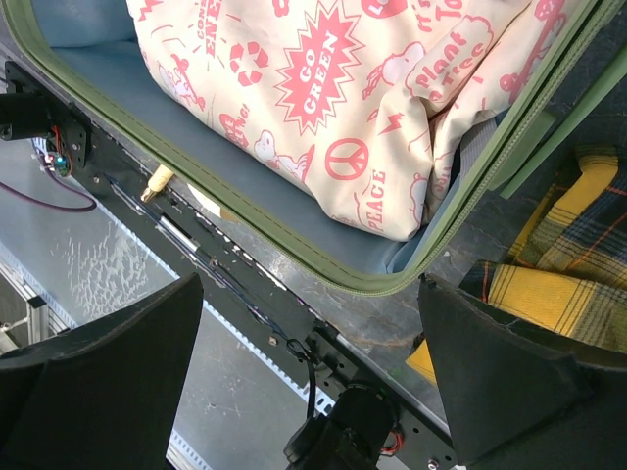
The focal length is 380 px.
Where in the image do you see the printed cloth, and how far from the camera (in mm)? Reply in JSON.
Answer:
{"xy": [323, 88], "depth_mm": 247}

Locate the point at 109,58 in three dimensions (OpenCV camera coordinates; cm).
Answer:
(-20.0, -17.5, 37.1)

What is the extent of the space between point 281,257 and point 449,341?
0.320m

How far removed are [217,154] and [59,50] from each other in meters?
0.194

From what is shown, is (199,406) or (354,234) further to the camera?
(199,406)

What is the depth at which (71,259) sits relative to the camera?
69.8cm

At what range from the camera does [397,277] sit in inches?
9.06

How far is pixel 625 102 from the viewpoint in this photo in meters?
0.233

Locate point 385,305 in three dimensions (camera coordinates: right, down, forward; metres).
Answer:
(0.071, 0.069, 0.377)

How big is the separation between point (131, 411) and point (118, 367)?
0.047ft

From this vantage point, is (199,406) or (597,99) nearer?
(597,99)

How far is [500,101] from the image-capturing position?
0.599 ft

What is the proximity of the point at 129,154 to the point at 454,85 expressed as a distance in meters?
0.444

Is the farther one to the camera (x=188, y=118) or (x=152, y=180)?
(x=152, y=180)

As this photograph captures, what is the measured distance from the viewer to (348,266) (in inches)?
10.07

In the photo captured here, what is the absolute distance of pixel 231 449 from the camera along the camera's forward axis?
2.042 feet

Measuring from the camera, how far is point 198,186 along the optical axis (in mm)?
277

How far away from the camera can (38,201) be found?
26.91 inches
